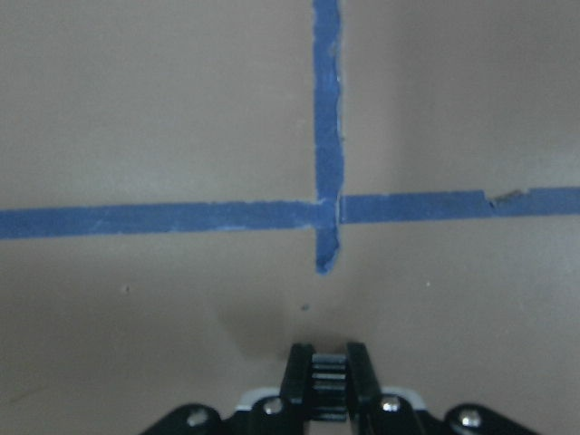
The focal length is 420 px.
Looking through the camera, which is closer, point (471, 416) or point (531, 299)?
point (471, 416)

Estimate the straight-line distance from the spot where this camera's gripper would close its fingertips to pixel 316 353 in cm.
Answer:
1.4

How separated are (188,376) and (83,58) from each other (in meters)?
0.113

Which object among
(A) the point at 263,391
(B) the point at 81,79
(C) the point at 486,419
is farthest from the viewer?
(A) the point at 263,391

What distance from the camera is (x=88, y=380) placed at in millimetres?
150

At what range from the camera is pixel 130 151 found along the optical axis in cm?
13.8

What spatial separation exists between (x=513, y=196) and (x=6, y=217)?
0.173 meters

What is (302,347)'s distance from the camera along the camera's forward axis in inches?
5.90

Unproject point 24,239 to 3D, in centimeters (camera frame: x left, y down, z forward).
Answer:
(9.0, 0.7, 14.0)

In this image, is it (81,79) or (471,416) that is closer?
(471,416)

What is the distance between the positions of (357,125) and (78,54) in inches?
3.62

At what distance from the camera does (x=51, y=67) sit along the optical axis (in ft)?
0.433

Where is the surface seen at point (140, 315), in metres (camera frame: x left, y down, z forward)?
(0.053, 0.034, 0.147)

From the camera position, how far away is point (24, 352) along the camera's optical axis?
14.6cm

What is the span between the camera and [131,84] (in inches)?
5.29

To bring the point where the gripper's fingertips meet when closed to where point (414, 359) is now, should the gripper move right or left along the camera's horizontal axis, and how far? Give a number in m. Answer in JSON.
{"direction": "right", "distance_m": 0.033}

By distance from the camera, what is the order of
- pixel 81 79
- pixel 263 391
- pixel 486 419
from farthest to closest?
pixel 263 391, pixel 81 79, pixel 486 419

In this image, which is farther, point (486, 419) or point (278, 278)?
point (278, 278)

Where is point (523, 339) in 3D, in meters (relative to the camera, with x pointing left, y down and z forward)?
(-0.087, 0.045, 0.158)

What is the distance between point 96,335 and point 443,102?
0.144m

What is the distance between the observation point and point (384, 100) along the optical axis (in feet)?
0.460

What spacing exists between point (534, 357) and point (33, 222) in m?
0.187

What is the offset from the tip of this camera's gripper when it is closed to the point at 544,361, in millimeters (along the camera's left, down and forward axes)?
(-84, -3, 0)

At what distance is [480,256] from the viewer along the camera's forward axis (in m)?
0.152

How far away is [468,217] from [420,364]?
0.189 ft

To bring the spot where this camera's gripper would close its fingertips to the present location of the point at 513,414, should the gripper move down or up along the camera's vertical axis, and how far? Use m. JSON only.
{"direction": "down", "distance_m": 0.019}

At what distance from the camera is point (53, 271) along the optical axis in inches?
5.61
